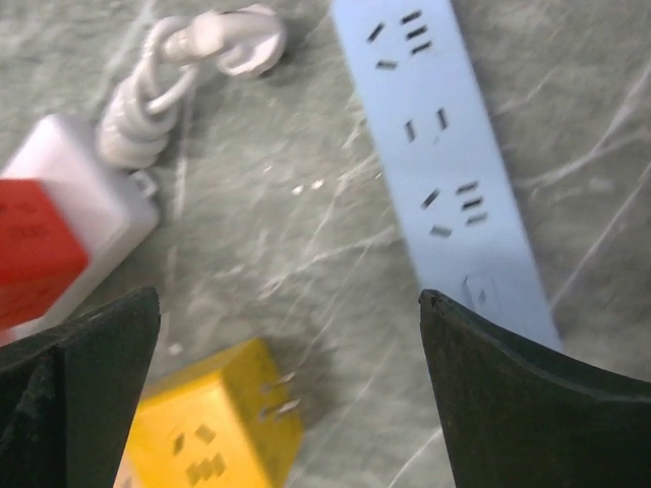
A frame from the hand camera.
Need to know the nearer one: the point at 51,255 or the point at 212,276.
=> the point at 51,255
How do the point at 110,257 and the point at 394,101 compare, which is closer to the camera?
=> the point at 394,101
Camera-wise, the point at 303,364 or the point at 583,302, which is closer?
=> the point at 583,302
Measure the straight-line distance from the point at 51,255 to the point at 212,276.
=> approximately 78 mm
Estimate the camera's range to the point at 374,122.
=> approximately 178 mm
